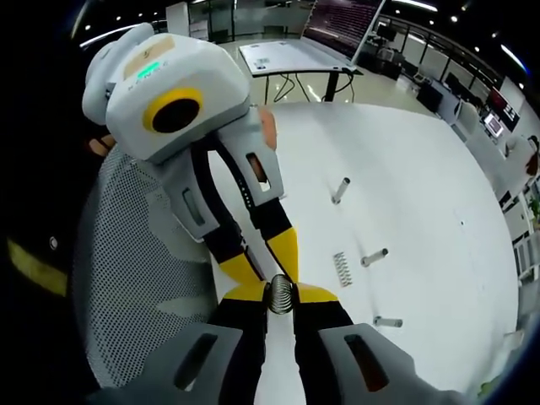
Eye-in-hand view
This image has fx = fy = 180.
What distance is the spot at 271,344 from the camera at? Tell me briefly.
Approximately 0.189m.
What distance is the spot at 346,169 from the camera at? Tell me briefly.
Approximately 0.339m.
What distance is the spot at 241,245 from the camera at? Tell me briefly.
Approximately 0.118m.
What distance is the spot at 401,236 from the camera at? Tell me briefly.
Approximately 0.268m.
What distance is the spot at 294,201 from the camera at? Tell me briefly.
Approximately 0.299m.
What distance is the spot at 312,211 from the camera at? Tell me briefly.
Approximately 0.290m.
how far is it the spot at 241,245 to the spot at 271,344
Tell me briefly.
0.176m
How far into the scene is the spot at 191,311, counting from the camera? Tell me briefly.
Roughly 0.202m.
